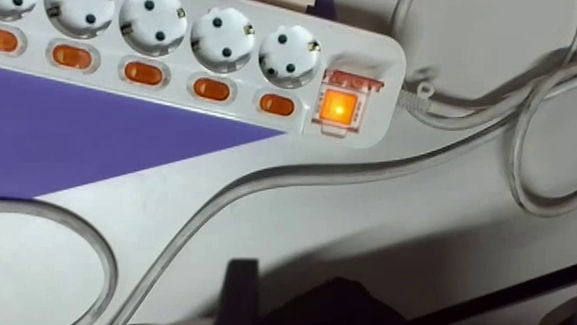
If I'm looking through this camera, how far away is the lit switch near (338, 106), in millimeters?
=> 423 millimeters
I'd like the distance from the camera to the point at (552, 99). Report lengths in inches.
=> 19.0 inches
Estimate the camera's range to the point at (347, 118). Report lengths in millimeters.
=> 426 millimeters
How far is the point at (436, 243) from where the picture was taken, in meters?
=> 0.504 meters
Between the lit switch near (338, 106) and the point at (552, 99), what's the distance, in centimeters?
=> 17.2 centimeters
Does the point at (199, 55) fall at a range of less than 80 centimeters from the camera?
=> yes
